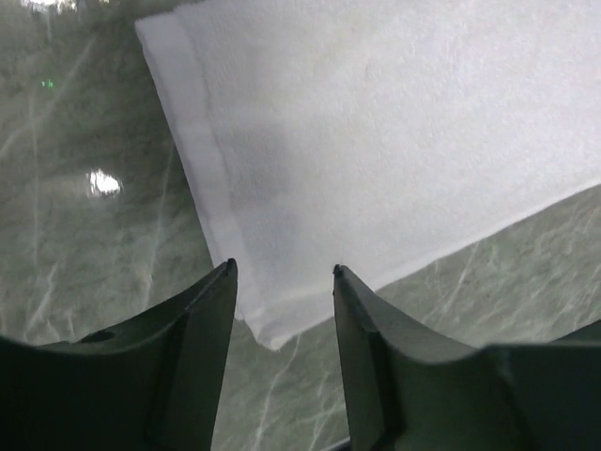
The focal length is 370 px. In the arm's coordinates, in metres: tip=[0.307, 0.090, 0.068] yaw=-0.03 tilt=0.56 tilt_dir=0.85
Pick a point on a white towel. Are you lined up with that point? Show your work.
White towel: at (370, 136)
Where the gripper would land: (249, 216)
Gap right in the picture ≈ 0.069 m
Gap up in the picture ≈ 0.039 m
Picture right, in the arm's axes = (cos(yaw), sin(yaw)) = (cos(-0.03), sin(-0.03)) = (1.000, -0.030)
Picture up, in the arm's axes = (-sin(yaw), cos(yaw)) = (0.030, 1.000)
Move = gap right × picture right + gap up × picture up = 0.069 × (1.000, -0.030) + 0.039 × (0.030, 1.000) = (0.070, 0.037) m
Target = tip + move = (0.307, 0.090) + (0.070, 0.037) = (0.377, 0.127) m
Length of the move = √(0.070² + 0.037²) = 0.079 m
Lined up (within 0.02 m)? 0.079 ≥ 0.02, so no
